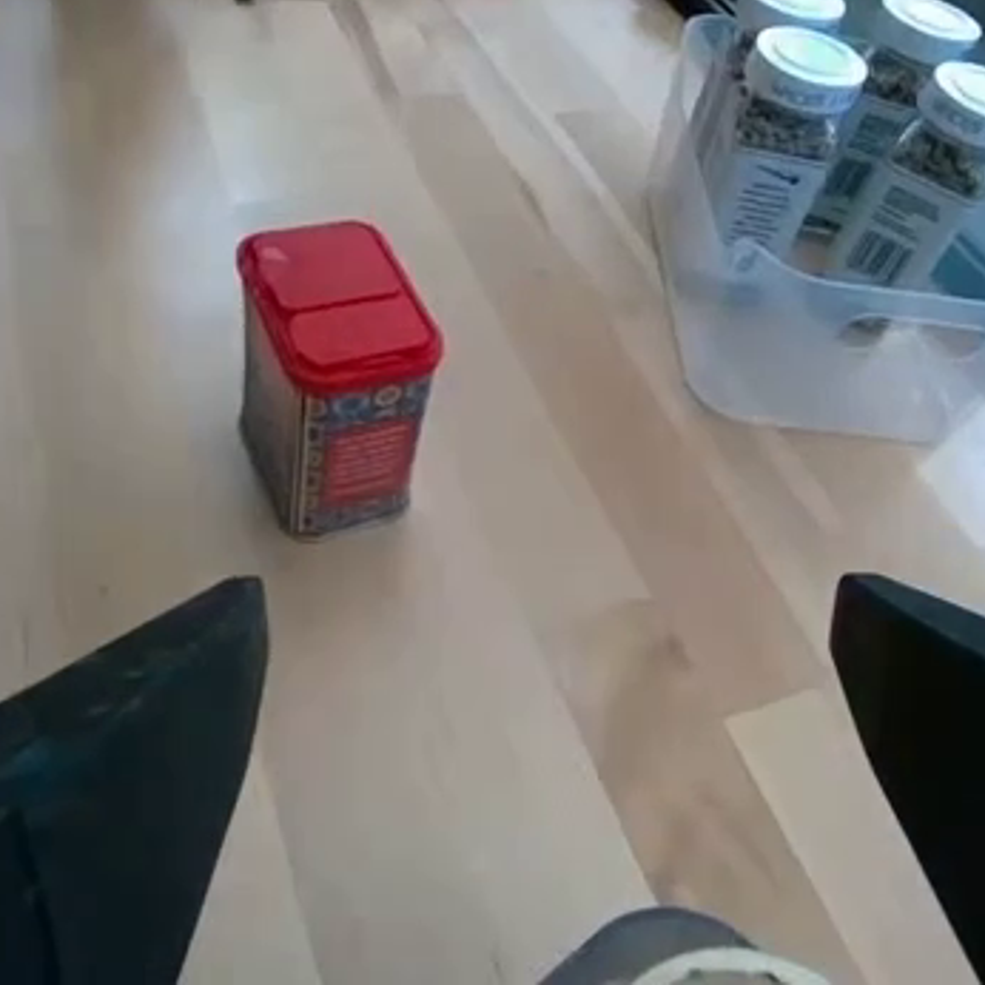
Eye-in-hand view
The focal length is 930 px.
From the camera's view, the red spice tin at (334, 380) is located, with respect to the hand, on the left.
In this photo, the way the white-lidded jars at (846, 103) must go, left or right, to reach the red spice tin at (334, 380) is left.
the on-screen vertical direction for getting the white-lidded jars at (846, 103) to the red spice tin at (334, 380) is down
